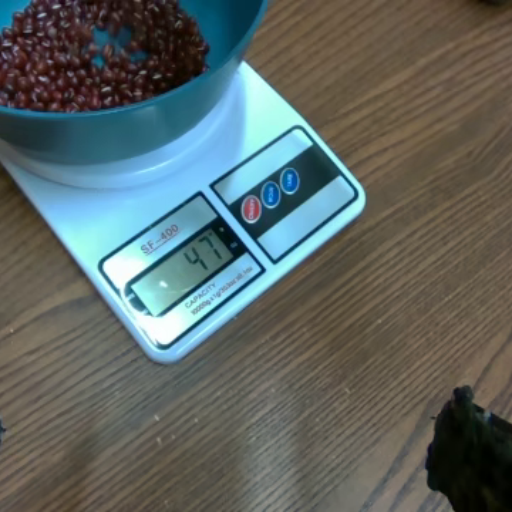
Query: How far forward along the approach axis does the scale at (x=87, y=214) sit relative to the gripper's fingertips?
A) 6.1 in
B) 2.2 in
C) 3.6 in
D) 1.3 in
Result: A
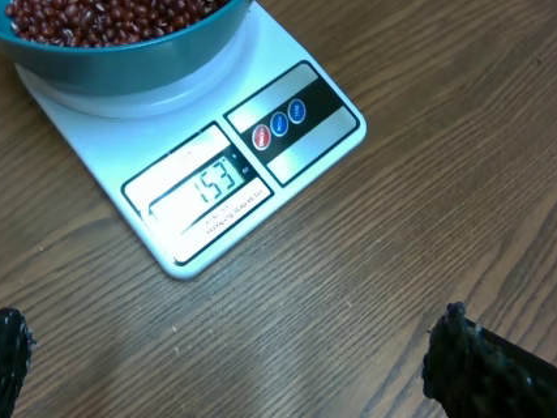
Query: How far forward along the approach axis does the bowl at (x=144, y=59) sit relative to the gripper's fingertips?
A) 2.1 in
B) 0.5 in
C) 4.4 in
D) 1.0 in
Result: C
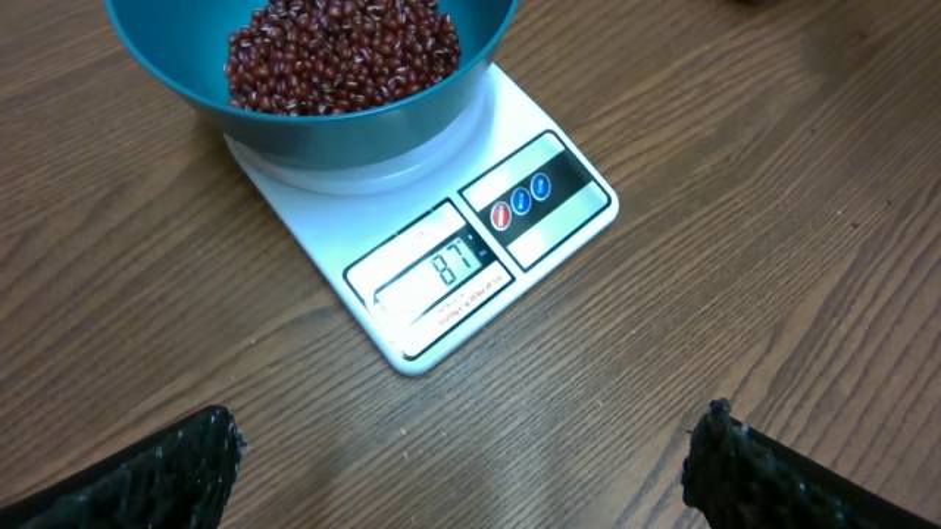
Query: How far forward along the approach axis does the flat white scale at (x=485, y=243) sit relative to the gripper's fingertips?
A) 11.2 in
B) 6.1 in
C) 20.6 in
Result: B
